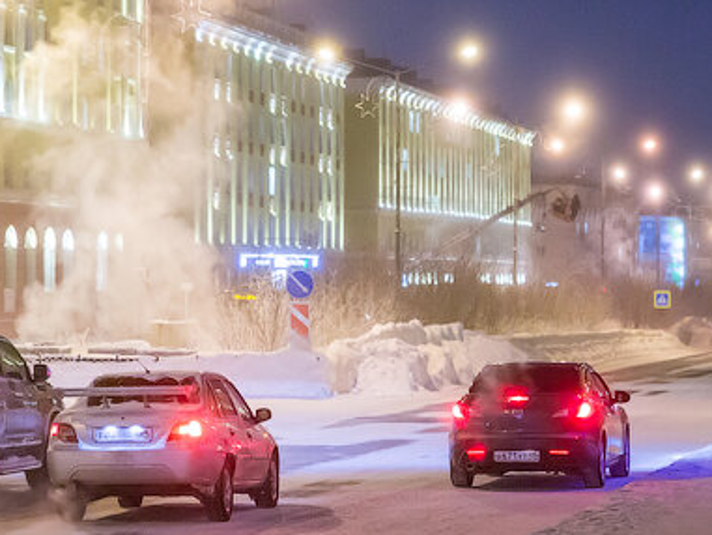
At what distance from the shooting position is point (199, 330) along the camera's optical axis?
58.0 m

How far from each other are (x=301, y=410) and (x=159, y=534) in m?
22.1

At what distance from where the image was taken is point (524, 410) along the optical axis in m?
22.2

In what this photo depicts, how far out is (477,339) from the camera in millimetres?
54888

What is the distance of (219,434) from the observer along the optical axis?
18597 millimetres

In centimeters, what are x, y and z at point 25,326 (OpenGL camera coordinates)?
(-1257, -223, -7462)

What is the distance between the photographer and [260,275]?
65740 millimetres

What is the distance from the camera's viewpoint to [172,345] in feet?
195

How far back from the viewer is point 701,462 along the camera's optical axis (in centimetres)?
2496

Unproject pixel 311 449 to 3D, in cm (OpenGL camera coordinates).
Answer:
(-66, -270, -2909)

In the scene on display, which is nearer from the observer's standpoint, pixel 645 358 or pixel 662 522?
pixel 662 522

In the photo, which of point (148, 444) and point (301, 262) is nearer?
point (148, 444)

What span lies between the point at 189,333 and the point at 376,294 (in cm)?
873

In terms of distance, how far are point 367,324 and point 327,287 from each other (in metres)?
3.98

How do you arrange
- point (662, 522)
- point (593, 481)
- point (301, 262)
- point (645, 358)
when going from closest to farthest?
point (662, 522) < point (593, 481) < point (301, 262) < point (645, 358)

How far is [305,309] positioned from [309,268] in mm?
935

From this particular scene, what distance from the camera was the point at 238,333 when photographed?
5503 cm

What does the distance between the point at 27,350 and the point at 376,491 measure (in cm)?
3667

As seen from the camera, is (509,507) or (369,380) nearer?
(509,507)

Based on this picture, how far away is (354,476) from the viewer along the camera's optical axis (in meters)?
24.2

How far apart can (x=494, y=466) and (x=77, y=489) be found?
554 cm

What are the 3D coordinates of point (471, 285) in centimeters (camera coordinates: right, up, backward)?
(445, -68, -7490)

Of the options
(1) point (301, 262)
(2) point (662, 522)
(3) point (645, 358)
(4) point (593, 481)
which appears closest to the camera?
(2) point (662, 522)
